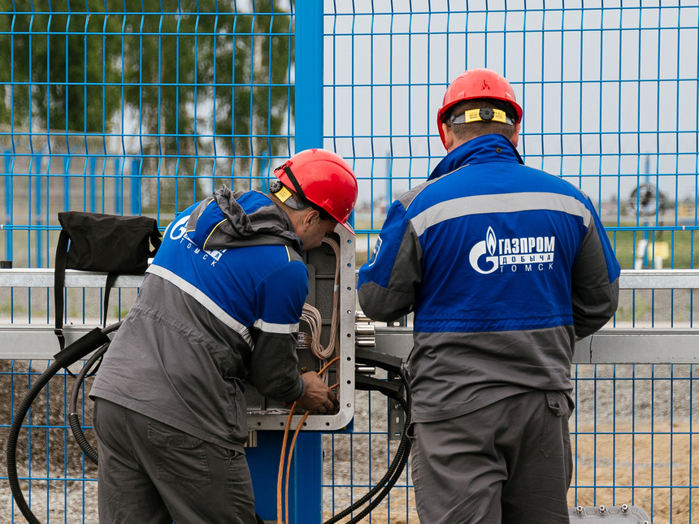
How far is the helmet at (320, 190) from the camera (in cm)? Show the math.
Edge pixels: (276, 166), (354, 204)
True size: about 22.8 cm
Size in pixels = sqrt((354 - 276)^2 + (204 - 166)^2) = 87 px
Focal length: about 3580 px
Depth = focal length * true size / size in pixels = 3580 * 22.8 / 87 = 938.2 cm
